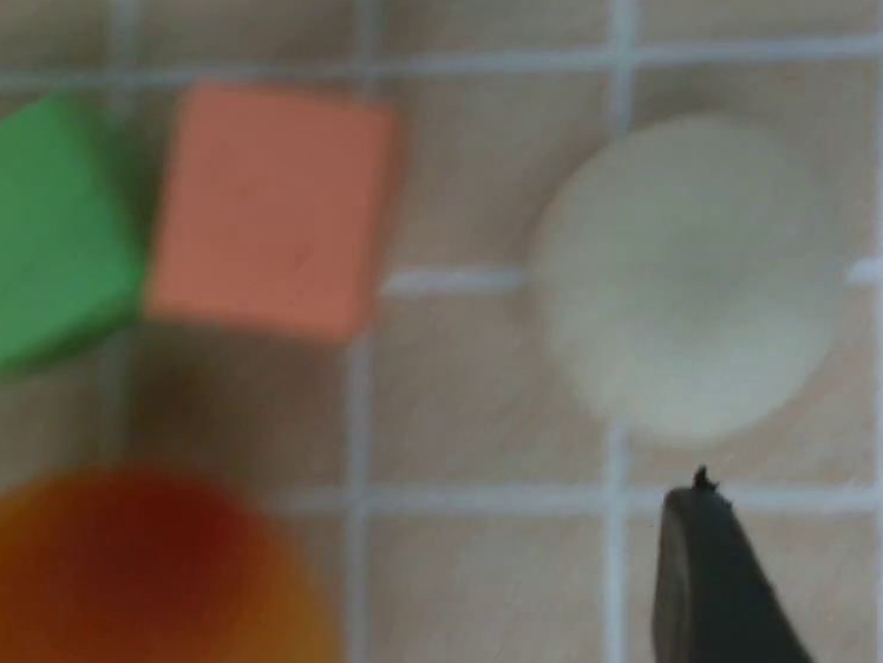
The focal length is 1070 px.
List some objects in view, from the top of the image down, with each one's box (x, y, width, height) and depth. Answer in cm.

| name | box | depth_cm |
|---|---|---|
| red cube | [145, 84, 255, 260] | 17.6 |
| white round object | [531, 116, 317, 330] | 17.3 |

